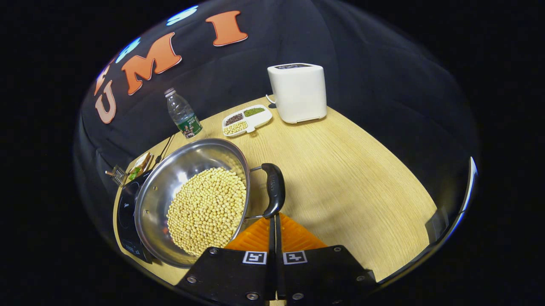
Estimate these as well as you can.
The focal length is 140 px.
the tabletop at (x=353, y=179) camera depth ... 7.6 inches
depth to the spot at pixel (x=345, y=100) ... 25.8 inches
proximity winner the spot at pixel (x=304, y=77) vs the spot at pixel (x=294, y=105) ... the spot at pixel (x=304, y=77)
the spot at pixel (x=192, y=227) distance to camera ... 6.9 inches
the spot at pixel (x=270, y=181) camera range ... 5.6 inches
